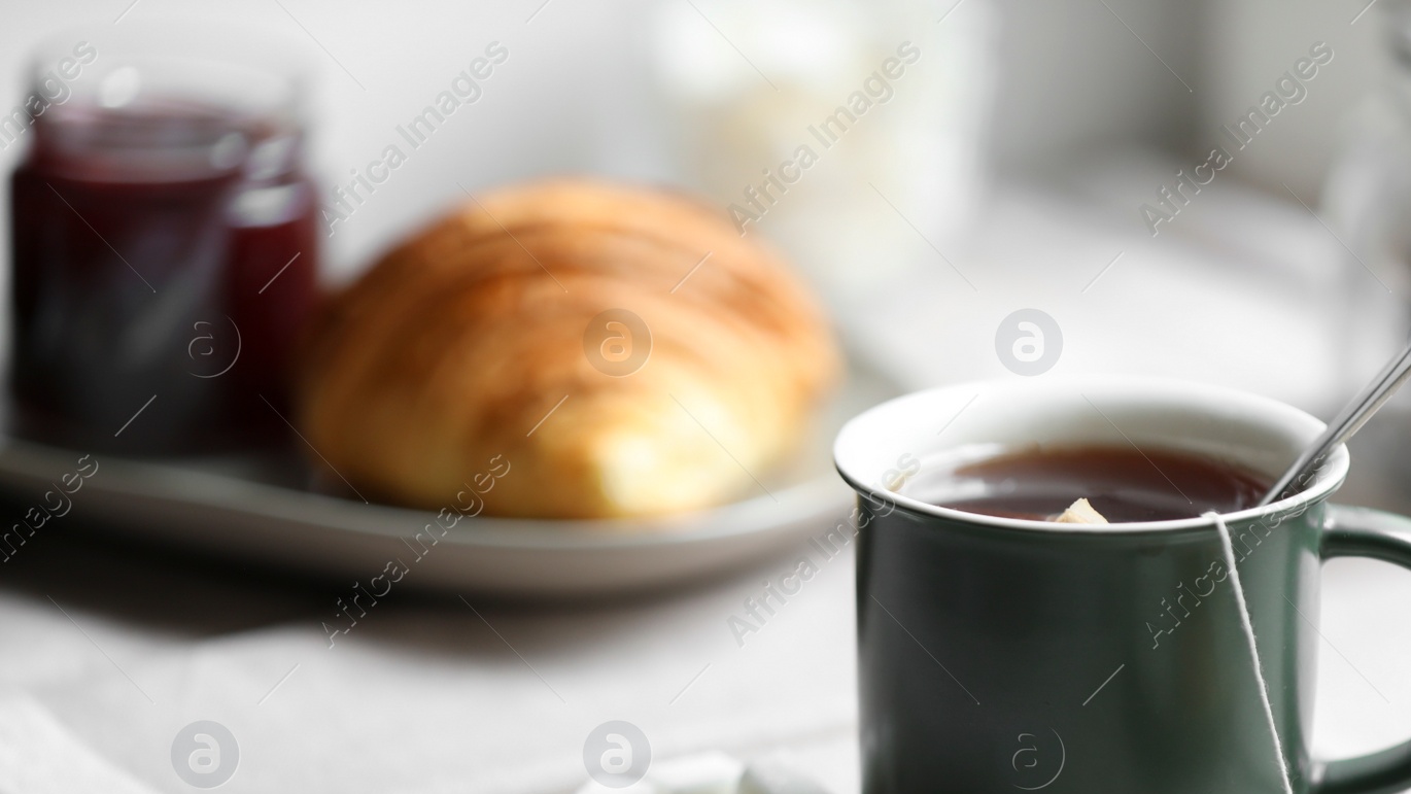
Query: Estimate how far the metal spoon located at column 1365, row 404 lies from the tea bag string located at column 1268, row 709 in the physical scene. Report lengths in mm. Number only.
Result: 56
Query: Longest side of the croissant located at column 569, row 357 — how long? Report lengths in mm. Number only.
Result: 134
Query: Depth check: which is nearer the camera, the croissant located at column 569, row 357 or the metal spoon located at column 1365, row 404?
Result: metal spoon
